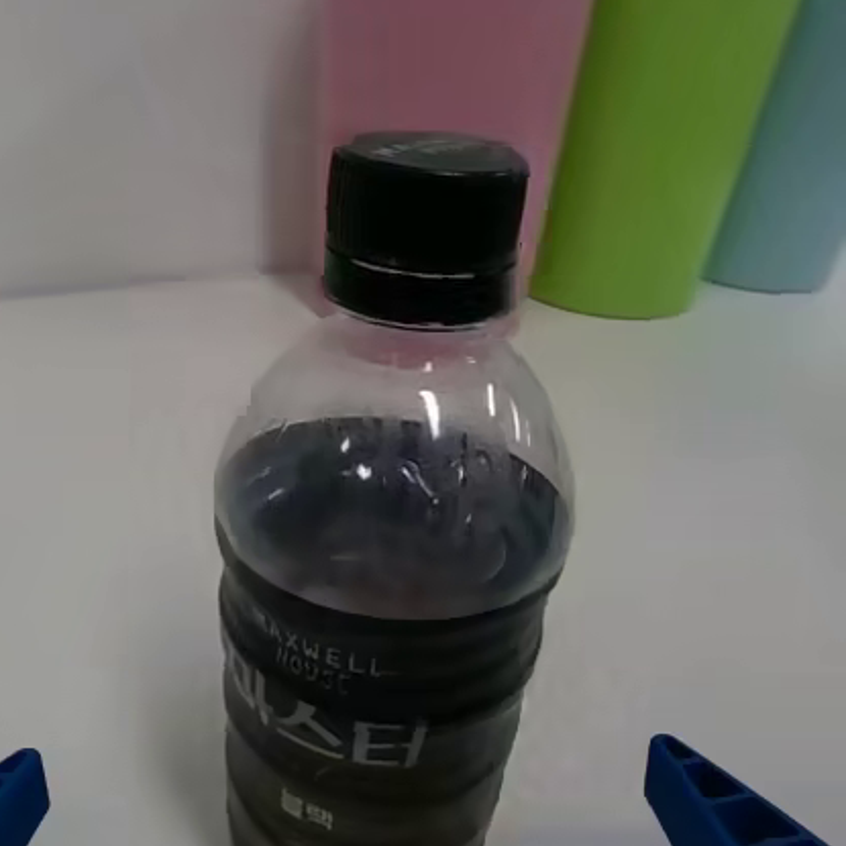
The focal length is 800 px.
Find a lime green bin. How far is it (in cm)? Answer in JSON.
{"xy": [696, 131], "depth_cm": 51.0}
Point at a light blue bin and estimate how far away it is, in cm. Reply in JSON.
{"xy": [783, 147], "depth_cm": 58.4}
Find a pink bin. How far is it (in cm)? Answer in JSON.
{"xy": [451, 88], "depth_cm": 42.7}
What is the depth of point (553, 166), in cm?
49.4
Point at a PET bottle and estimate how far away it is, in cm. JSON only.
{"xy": [392, 577], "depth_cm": 13.1}
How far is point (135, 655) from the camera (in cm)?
27.6
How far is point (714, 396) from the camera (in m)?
0.479
